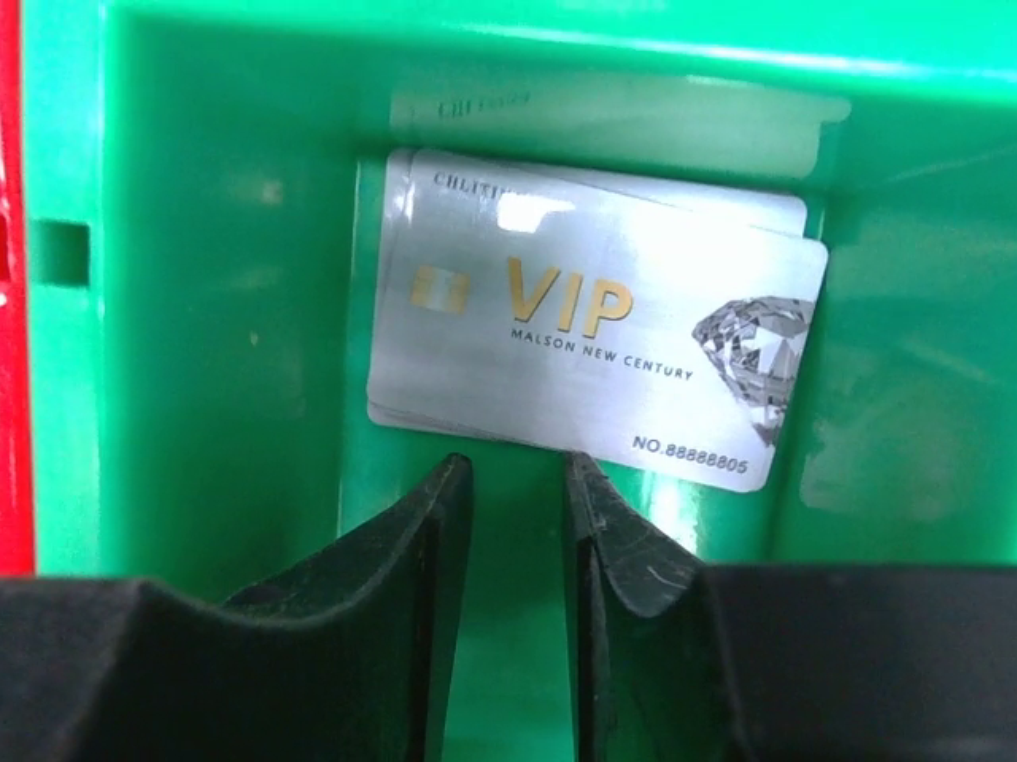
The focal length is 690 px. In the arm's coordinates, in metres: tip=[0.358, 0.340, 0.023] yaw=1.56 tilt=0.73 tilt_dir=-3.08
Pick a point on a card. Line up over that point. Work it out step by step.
Card: pixel (595, 316)
Spot straight below the gripper: (513, 465)
Error right in the image ~ 0.018 m
Error up in the image ~ 0.032 m
Image right, in the arm's axes = (cos(yaw), sin(yaw)) = (cos(1.56), sin(1.56)) = (0.011, 1.000)
Image up, in the arm's axes = (-sin(yaw), cos(yaw)) = (-1.000, 0.011)
Move = error right * image right + error up * image up = 0.018 * (0.011, 1.000) + 0.032 * (-1.000, 0.011) = (-0.032, 0.018) m
New position = tip + move = (0.358, 0.340) + (-0.032, 0.018) = (0.326, 0.358) m
Length of the move = sqrt((-0.032)**2 + 0.018**2) = 0.037 m
Lined up to begin with (within 0.02 m)? 0.037 >= 0.02, so no
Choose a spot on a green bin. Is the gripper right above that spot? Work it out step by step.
Green bin: pixel (989, 134)
Spot straight below the gripper: (513, 465)
Error right in the image ~ 0.062 m
Error up in the image ~ 0.056 m
Image right, in the arm's axes = (cos(yaw), sin(yaw)) = (cos(1.56), sin(1.56)) = (0.011, 1.000)
Image up, in the arm's axes = (-sin(yaw), cos(yaw)) = (-1.000, 0.011)
Move = error right * image right + error up * image up = 0.062 * (0.011, 1.000) + 0.056 * (-1.000, 0.011) = (-0.055, 0.063) m
New position = tip + move = (0.358, 0.340) + (-0.055, 0.063) = (0.303, 0.403) m
Length of the move = sqrt((-0.055)**2 + 0.063**2) = 0.084 m
Lined up (within 0.02 m)? 0.084 >= 0.02, so no
